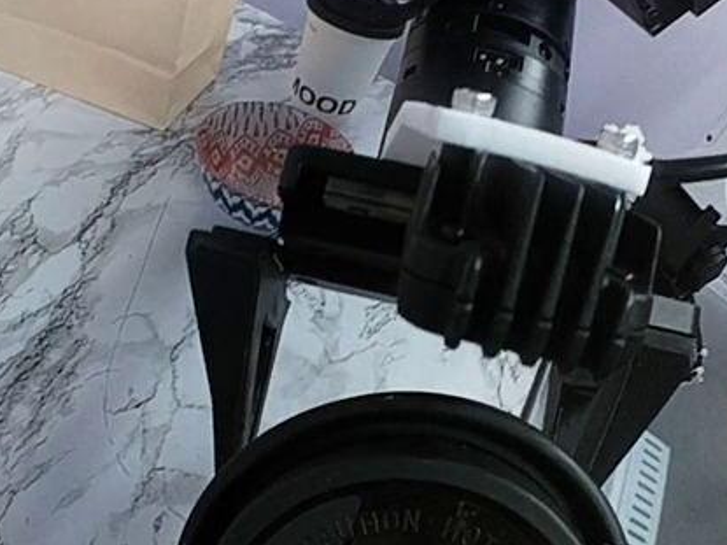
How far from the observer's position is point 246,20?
2.100 ft

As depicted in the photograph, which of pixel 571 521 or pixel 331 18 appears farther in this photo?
pixel 331 18

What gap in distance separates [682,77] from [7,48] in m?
0.676

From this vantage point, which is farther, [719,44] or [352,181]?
[719,44]

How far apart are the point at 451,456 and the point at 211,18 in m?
0.442

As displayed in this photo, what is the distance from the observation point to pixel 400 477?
88 mm

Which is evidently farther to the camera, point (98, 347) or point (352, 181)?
point (98, 347)

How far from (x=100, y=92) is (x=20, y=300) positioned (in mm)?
209

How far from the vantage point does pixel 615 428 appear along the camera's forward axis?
148 mm

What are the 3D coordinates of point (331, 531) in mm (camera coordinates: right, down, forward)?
(-5, 41, 88)

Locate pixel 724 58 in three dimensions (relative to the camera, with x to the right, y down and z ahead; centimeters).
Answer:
(39.1, -23.6, 53.3)

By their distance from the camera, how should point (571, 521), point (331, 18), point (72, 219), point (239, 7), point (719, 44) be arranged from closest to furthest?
point (571, 521) → point (72, 219) → point (331, 18) → point (719, 44) → point (239, 7)

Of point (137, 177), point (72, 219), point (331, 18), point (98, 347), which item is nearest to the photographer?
point (98, 347)

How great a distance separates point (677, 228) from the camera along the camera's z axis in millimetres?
397

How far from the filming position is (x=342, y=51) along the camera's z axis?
0.478 m

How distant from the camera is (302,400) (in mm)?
342

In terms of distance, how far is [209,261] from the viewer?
5.74 inches

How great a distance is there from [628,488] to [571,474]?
344mm

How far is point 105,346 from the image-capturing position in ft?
1.048

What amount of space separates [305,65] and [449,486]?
47.4 centimetres

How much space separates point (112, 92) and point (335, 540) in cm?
45.0

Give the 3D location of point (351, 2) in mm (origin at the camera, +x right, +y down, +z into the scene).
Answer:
(-12, -226, 463)

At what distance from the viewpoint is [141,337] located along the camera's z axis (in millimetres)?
331
